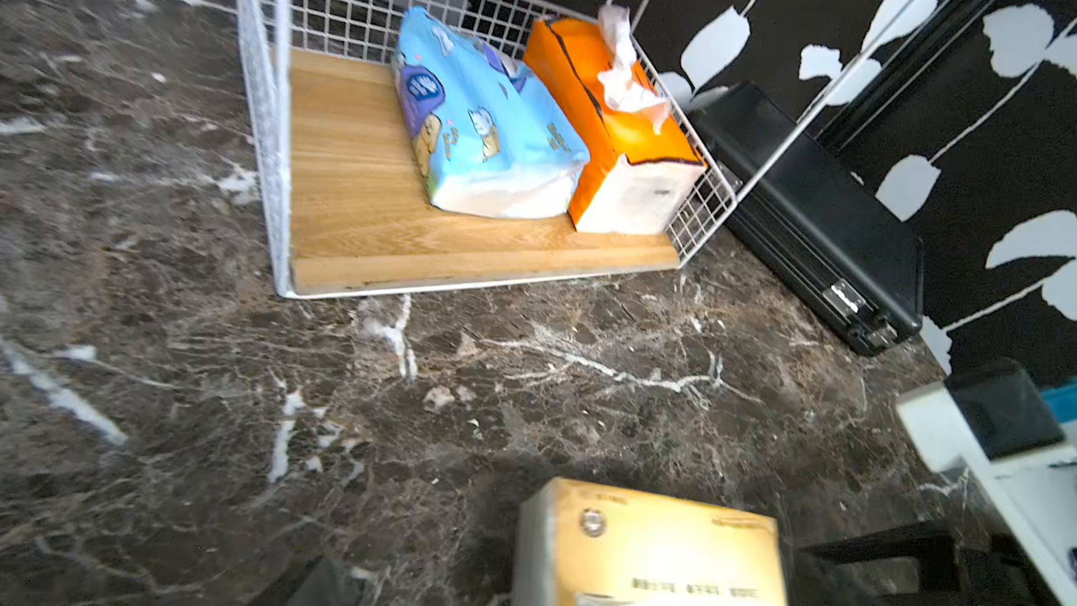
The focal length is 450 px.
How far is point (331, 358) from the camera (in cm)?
22.8
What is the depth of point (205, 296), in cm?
21.5
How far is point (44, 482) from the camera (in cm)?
16.0
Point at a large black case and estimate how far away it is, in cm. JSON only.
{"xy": [845, 254], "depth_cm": 43.4}
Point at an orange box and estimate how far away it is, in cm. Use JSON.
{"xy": [643, 170], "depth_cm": 31.4}
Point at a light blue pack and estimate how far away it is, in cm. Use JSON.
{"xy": [500, 150], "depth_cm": 28.1}
